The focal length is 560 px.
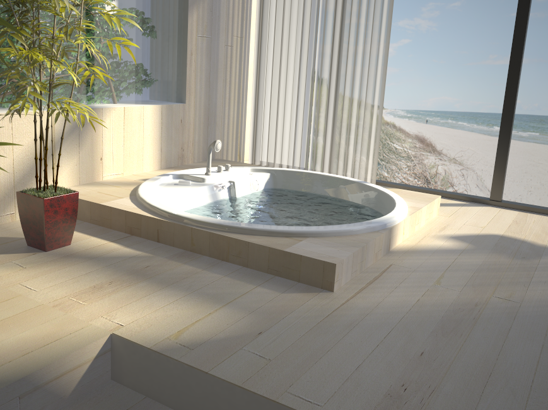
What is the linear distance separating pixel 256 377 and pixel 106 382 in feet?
1.86

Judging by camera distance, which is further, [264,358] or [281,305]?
[281,305]

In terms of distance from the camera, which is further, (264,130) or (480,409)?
(264,130)

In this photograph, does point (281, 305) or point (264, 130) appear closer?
point (281, 305)

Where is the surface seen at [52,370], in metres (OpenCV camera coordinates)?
(-0.67, 0.50, 1.69)

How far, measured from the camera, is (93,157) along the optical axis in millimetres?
3435

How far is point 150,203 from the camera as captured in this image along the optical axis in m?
2.93

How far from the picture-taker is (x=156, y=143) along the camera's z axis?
390 cm

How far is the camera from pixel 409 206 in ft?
11.0

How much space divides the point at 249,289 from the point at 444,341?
780mm

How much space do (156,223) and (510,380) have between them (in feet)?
5.67

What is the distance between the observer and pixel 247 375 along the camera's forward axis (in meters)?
1.69

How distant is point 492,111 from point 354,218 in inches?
442

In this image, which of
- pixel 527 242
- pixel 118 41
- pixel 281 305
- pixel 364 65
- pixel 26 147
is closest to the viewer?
pixel 281 305

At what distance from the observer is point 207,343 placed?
6.11 ft

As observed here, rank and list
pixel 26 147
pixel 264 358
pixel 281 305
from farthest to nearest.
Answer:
pixel 26 147, pixel 281 305, pixel 264 358

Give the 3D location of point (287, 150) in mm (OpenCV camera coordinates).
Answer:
(112, -468, 4749)

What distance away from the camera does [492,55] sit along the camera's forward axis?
13095 millimetres

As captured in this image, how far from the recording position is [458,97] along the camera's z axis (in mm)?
13491

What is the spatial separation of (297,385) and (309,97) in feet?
10.6

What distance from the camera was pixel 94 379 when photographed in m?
1.85

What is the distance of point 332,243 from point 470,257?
0.82 meters

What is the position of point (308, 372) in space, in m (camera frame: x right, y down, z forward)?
(0.11, 0.51, 1.73)
